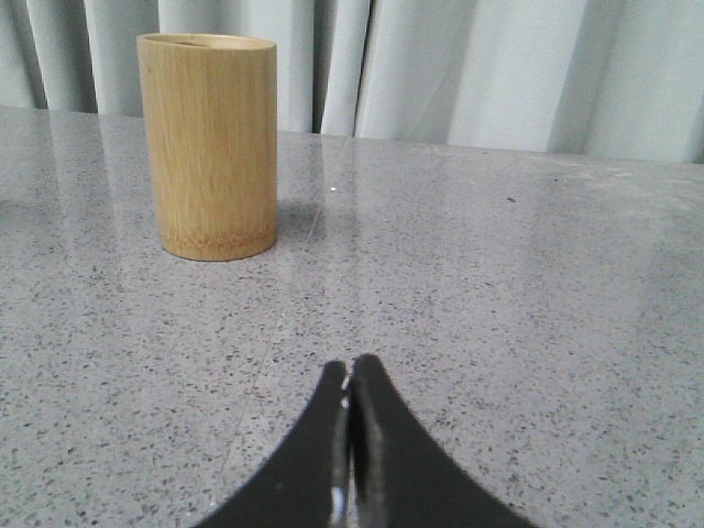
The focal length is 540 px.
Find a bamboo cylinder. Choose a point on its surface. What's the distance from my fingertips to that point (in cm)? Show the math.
Where the fingertips would meet: pixel (362, 399), depth ≈ 11.7 cm
Bamboo cylinder: pixel (209, 144), depth ≈ 30.9 cm
Forward = object depth - fingertip depth = 30.9 - 11.7 = 19.2 cm
Right of the fingertips ≈ -8.2 cm
Down from the fingertips ≈ -9.2 cm
Distance = √(forward² + right² + down²) = √(19.2² + (-8.2)² + (-9.2)²) = 22.8 cm
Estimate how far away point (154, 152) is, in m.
0.324
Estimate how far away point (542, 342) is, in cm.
28.7
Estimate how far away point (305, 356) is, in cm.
26.2
